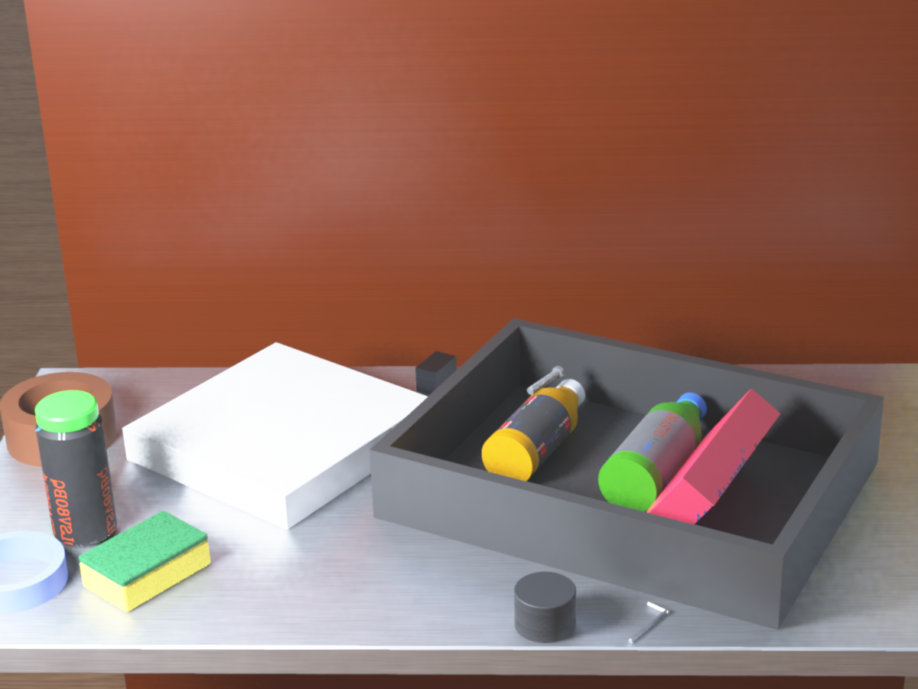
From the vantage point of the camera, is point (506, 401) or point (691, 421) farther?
point (506, 401)

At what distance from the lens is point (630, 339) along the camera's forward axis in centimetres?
206.2

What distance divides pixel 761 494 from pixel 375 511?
1.213 feet

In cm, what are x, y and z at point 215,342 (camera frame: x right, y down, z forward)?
(-29.7, -0.2, 208.8)

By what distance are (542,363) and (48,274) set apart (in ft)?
6.958

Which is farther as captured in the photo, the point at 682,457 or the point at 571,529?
the point at 682,457

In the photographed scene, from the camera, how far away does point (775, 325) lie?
204.6 cm

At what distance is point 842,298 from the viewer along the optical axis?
2.026m

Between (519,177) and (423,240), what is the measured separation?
13.8 cm

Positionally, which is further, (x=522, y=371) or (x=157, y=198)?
(x=157, y=198)

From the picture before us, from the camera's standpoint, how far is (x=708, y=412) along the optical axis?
1741 mm

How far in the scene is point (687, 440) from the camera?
1.645 metres

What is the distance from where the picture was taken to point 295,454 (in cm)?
166.0

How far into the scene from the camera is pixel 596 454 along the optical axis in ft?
5.616

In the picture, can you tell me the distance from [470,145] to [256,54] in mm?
261

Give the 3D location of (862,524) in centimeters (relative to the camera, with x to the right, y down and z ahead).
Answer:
(37.6, 16.8, 159.3)

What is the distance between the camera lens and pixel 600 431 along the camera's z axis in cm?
175.1
